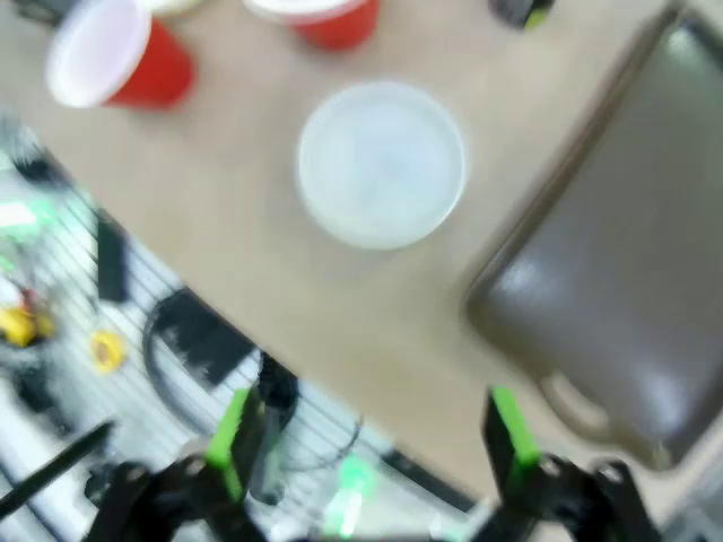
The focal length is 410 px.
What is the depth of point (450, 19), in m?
0.284
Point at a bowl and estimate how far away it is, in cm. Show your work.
Location: (381, 165)
Opposite edges: (295, 164), (465, 164)
Apparent size = 465 − 295 = 170 px
Real size ≈ 13.3 cm
Distance from the camera = focal length × real size / apparent size = 410 × 13.3 / 170 = 32.1 cm
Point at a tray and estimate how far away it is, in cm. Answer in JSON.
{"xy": [633, 282], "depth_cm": 28.6}
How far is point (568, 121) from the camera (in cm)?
28.1
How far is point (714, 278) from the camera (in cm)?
27.2
